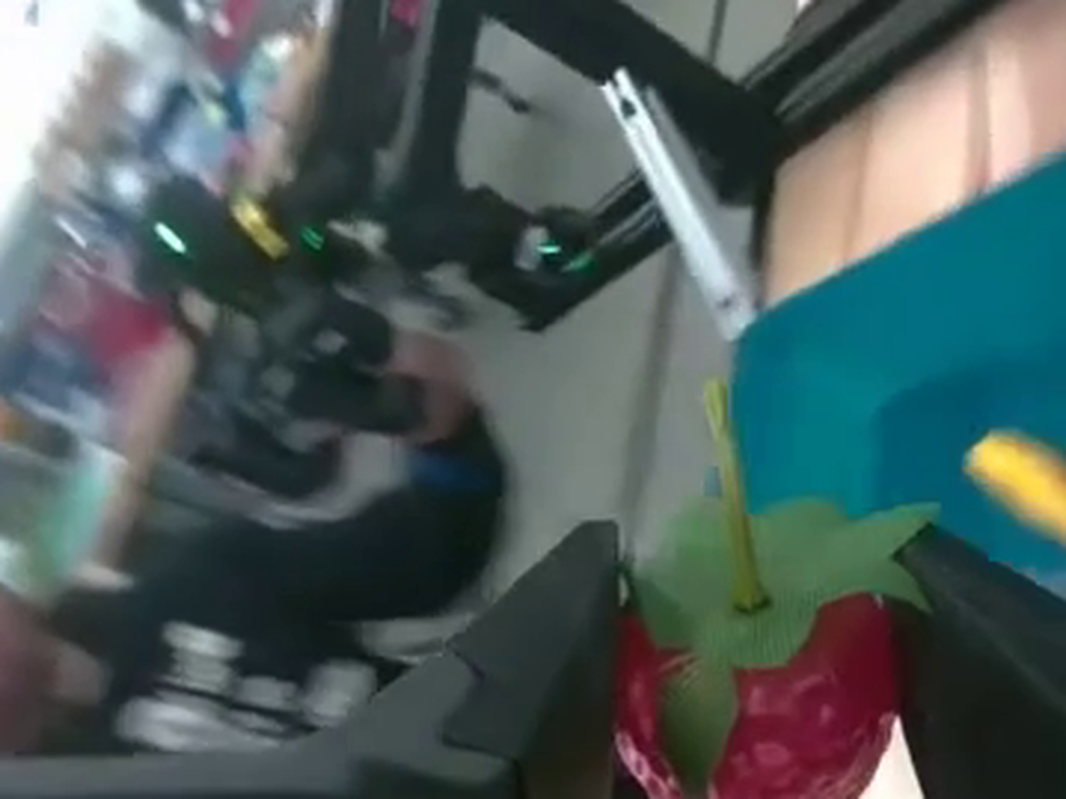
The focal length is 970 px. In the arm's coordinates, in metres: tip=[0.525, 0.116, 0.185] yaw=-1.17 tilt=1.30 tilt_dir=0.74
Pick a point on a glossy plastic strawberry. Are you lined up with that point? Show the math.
Glossy plastic strawberry: at (752, 696)
Where the gripper would land if lowered straight down: (750, 552)
Offset right in the image ≈ 0.003 m
Offset up in the image ≈ -0.020 m
Image right, in the arm's axes = (cos(yaw), sin(yaw)) = (cos(-1.17), sin(-1.17)) = (0.390, -0.921)
Image up, in the arm's axes = (-sin(yaw), cos(yaw)) = (0.921, 0.390)
Move = offset right * image right + offset up * image up = 0.003 * (0.390, -0.921) + (-0.020) * (0.921, 0.390) = (-0.017, -0.011) m
Target = tip + move = (0.525, 0.116) + (-0.017, -0.011) = (0.508, 0.105) m
Length of the move = sqrt((-0.017)^2 + (-0.011)^2) = 0.02025 m
Lined up (within 0.02 m)? 0.02025 >= 0.02, so no
